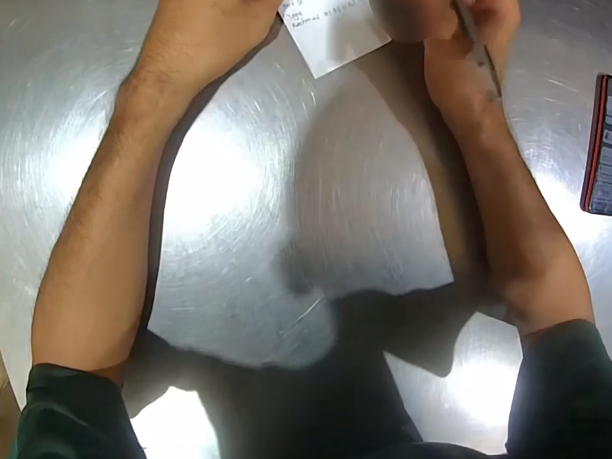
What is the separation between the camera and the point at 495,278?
0.339m

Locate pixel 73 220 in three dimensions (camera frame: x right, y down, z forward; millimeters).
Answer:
(-157, -3, 231)

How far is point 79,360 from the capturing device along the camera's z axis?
236 mm

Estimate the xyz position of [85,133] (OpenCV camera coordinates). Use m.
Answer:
(-0.177, -0.072, 0.271)

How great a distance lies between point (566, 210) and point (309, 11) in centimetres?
33.9

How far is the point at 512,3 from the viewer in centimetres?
21.8

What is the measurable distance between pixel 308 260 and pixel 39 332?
22.9cm

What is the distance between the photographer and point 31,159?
0.873 ft

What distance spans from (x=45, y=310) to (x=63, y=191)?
0.334 ft

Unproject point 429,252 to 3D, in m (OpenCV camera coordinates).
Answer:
(0.110, 0.022, 0.342)

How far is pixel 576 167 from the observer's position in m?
0.349

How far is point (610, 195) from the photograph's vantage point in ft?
1.154

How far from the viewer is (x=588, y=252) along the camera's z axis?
1.253 ft

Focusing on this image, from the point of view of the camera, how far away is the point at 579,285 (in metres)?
0.294

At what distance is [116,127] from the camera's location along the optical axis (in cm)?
22.1

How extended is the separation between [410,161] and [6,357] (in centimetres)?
44.6
